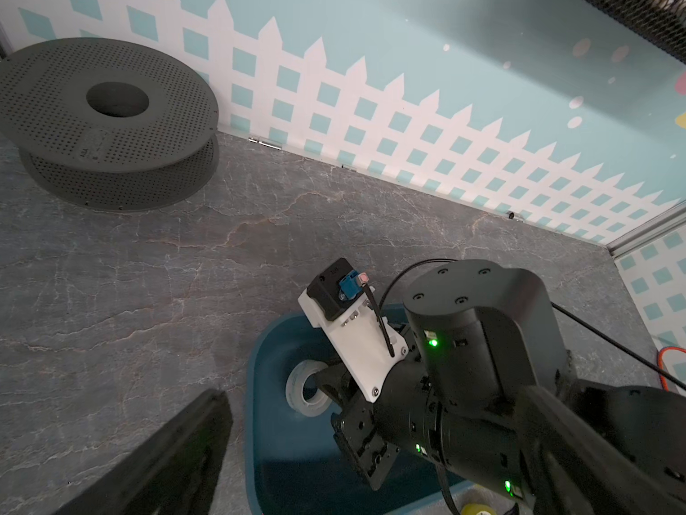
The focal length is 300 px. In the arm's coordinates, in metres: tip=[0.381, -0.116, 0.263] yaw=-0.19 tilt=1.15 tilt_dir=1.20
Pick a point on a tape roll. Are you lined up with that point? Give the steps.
Tape roll: pixel (312, 407)
Spot straight below the gripper: (268, 456)
Error right in the picture: about 0.033 m
Error up in the picture: about 0.038 m
Picture right, in the arm's axes = (cos(yaw), sin(yaw)) = (cos(-0.19), sin(-0.19)) = (0.982, -0.189)
Picture up, in the arm's axes = (-sin(yaw), cos(yaw)) = (0.189, 0.982)
Move = error right * picture right + error up * picture up = 0.033 * (0.982, -0.189) + 0.038 * (0.189, 0.982) = (0.040, 0.031) m
Target = tip + move = (0.381, -0.116) + (0.040, 0.031) = (0.421, -0.085) m
Distance to move = sqrt(0.040^2 + 0.031^2) = 0.051 m
Lined up (within 0.02 m)? 0.051 >= 0.02, so no
